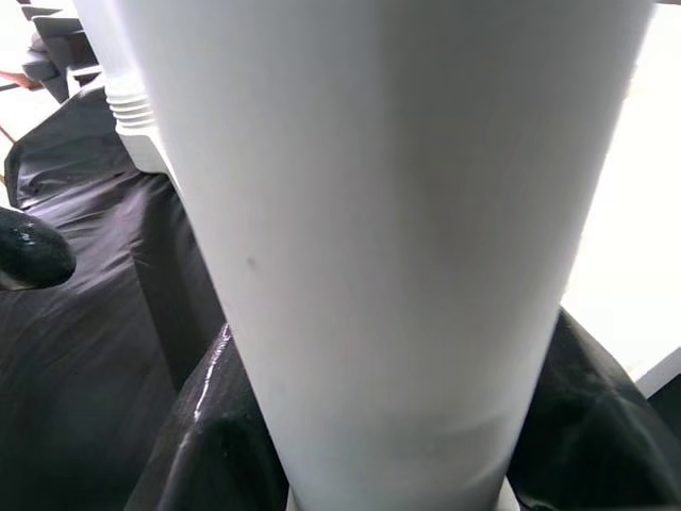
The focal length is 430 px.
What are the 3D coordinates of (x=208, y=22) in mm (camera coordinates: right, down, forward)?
(-11, -19, 35)

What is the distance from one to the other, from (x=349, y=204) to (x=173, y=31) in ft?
0.07

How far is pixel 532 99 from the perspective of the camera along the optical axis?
0.04 metres

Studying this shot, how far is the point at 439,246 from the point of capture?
4.4 cm

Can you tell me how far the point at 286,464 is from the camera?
0.202ft

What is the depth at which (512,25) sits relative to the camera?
0.04 metres

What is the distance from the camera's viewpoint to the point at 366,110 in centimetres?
3.6

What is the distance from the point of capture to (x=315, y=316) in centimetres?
4.8

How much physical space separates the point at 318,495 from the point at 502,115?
5.5 centimetres

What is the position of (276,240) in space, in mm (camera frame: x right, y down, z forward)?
(-7, -1, 44)

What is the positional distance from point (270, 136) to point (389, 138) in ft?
0.04

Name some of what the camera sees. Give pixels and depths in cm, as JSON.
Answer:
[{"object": "leg", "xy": [394, 234], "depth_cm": 4.2}]

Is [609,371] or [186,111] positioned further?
[609,371]

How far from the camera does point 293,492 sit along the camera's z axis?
0.218 feet

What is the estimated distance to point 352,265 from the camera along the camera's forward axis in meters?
0.04

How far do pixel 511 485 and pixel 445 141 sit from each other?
0.178 ft

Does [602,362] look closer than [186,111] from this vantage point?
No
